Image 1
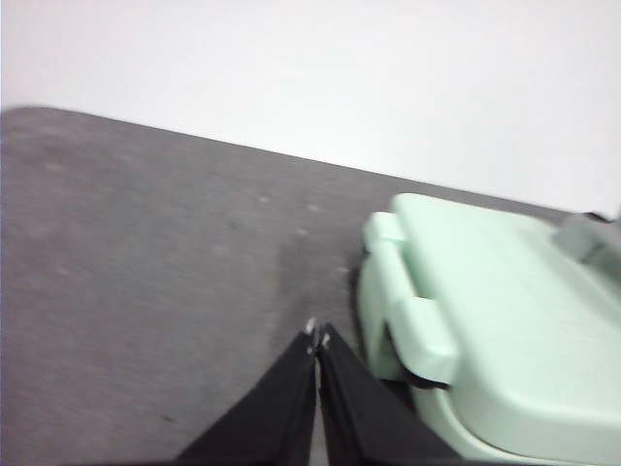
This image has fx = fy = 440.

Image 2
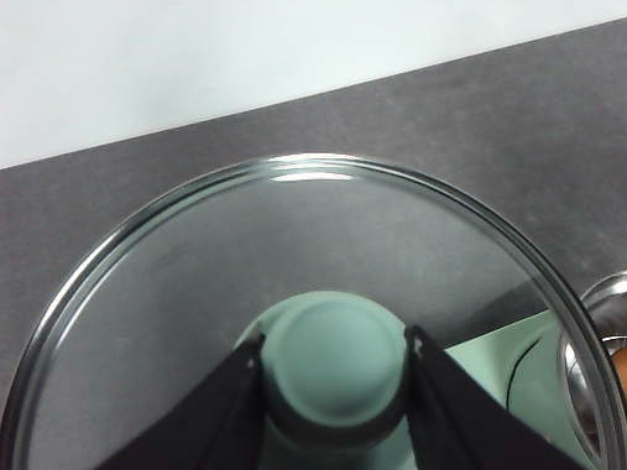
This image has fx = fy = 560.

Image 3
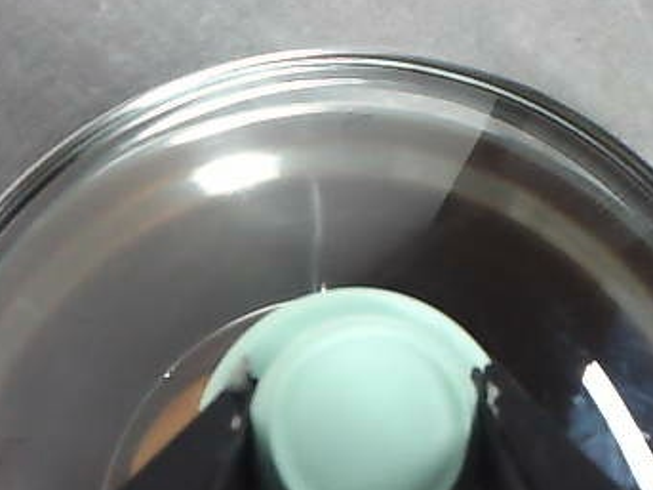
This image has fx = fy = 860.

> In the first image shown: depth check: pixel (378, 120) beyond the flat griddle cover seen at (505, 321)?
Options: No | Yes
Yes
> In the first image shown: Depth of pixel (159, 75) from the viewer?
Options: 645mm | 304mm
645mm
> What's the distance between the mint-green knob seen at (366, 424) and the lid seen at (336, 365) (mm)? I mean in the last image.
8mm
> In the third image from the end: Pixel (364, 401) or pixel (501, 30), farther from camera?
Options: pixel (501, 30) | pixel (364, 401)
pixel (501, 30)
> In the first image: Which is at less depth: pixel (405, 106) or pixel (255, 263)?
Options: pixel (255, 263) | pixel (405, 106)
pixel (255, 263)
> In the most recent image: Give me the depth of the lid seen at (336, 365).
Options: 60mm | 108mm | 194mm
108mm
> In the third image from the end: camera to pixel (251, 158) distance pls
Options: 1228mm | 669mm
669mm
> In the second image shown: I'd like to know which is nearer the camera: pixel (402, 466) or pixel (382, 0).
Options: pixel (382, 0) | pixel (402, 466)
pixel (402, 466)
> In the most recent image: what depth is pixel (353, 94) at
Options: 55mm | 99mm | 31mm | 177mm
177mm
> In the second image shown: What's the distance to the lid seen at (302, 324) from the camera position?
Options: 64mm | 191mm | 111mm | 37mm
111mm
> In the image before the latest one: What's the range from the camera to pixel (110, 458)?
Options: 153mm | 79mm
79mm
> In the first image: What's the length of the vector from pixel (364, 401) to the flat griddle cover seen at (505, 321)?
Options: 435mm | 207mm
207mm
